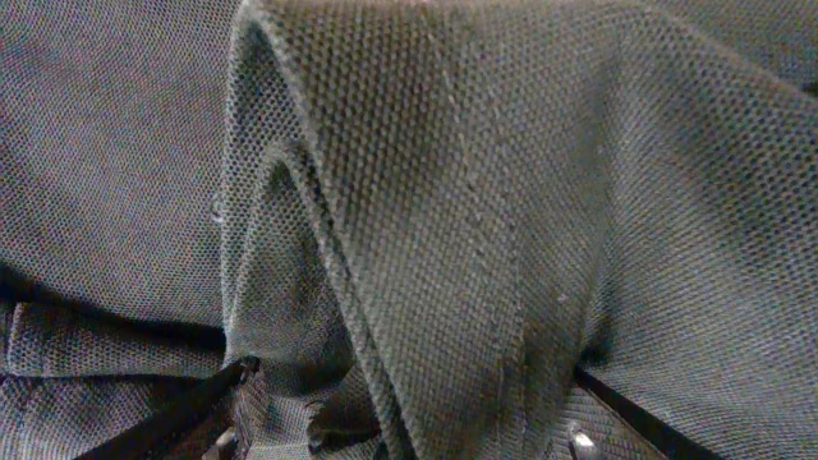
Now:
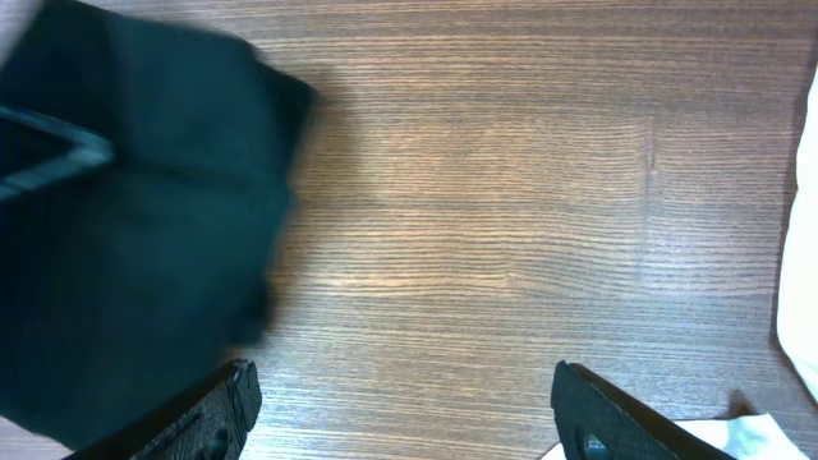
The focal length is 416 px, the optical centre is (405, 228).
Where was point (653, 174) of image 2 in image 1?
out of view
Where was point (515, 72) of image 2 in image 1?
out of view
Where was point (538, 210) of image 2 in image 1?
out of view
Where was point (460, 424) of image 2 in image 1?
out of view
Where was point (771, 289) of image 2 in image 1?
out of view
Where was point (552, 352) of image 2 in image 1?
out of view
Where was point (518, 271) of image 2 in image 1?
out of view
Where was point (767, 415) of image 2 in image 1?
out of view
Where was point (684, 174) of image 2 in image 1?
out of view
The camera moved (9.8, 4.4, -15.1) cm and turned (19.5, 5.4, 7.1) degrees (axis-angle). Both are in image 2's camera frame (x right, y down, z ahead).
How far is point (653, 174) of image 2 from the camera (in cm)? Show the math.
Match in image 1: out of view, so can't triangulate
Depth by eye ≈ 23.3 cm
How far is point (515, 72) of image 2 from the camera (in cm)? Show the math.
Match in image 1: out of view, so can't triangulate
Depth by eye ≈ 23.6 cm
